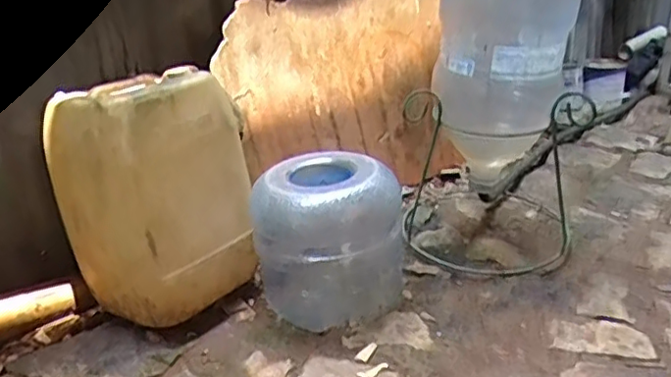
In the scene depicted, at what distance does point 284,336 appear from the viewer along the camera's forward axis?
105.9 centimetres

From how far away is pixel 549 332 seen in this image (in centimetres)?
106.3

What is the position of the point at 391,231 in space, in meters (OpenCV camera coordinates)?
(0.099, 0.075, 1.112)

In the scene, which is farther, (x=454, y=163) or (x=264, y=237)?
(x=454, y=163)

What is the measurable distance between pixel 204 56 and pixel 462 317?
0.702 metres

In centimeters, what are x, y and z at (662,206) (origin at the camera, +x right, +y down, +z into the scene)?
(71.7, 4.0, 138.0)

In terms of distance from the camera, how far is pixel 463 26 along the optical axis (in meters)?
1.007

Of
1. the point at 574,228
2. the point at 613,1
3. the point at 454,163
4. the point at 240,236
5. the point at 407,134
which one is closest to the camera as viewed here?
the point at 240,236

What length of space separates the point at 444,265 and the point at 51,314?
71.8 centimetres

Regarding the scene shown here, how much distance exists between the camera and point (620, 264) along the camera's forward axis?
48.53 inches

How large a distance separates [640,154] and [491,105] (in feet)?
2.387

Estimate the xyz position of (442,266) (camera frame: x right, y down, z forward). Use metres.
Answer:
(0.209, 0.152, 1.225)

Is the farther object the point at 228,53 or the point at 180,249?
the point at 228,53

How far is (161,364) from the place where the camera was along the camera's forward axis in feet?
3.291

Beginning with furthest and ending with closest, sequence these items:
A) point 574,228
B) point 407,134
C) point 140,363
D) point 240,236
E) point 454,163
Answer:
point 454,163 > point 407,134 > point 574,228 > point 240,236 > point 140,363

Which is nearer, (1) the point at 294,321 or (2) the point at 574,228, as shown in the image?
(1) the point at 294,321

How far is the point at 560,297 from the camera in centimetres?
113.2

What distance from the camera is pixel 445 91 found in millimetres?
1132

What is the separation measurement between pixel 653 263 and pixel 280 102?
80.2 centimetres

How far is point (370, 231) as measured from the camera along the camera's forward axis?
3.532ft

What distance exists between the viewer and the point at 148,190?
94.8 cm

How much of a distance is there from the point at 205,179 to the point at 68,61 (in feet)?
1.036

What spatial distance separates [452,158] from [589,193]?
34.9 centimetres
